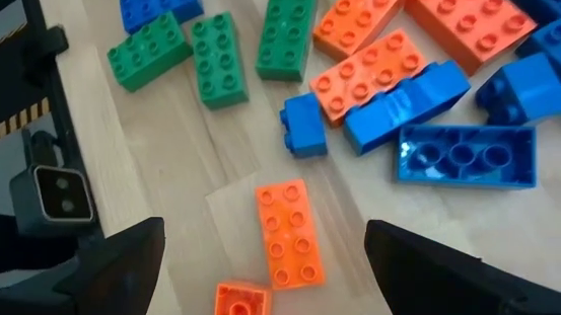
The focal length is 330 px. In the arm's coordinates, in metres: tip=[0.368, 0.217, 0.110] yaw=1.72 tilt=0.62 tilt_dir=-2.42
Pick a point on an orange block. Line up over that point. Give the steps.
Orange block: at (289, 232)
Going straight down, the gripper lands at: (314, 226)
Gap right in the picture ≈ -0.015 m
Gap up in the picture ≈ -0.003 m
Picture right, in the arm's axes = (cos(yaw), sin(yaw)) = (cos(1.72), sin(1.72)) = (-0.149, 0.989)
Picture up, in the arm's axes = (-sin(yaw), cos(yaw)) = (-0.989, -0.149)
Move = gap right × picture right + gap up × picture up = -0.015 × (-0.149, 0.989) + (-0.003) × (-0.989, -0.149) = (0.005, -0.014) m
Target = tip + move = (0.368, 0.217) + (0.005, -0.014) = (0.373, 0.203) m
Length of the move = √(0.005² + (-0.014)²) = 0.015 m
Lined up already (within 0.02 m)? 0.015 < 0.02, so yes
